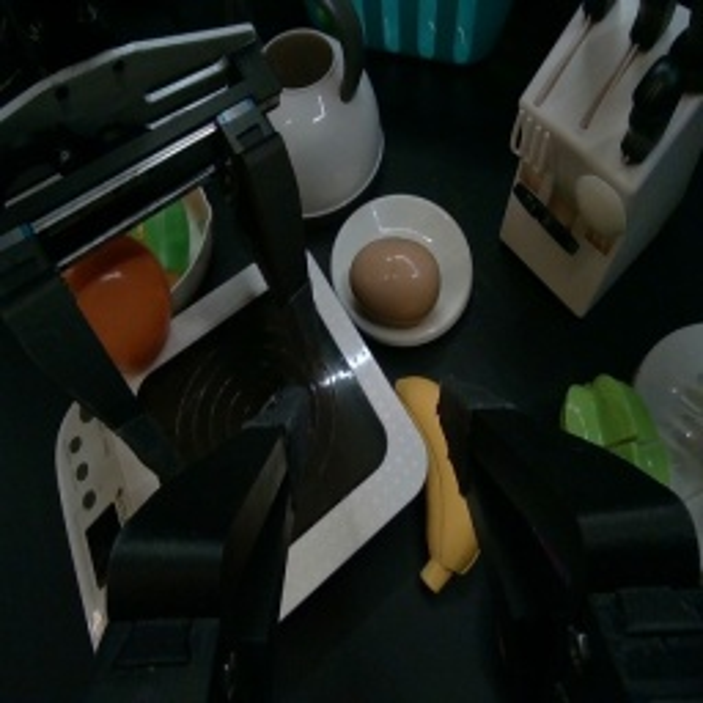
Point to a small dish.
(454, 270)
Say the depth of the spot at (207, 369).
It's roughly 0.241 m from the lens.
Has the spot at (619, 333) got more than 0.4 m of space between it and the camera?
No.
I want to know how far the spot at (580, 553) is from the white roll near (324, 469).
This image doesn't seem to have a white roll in it.
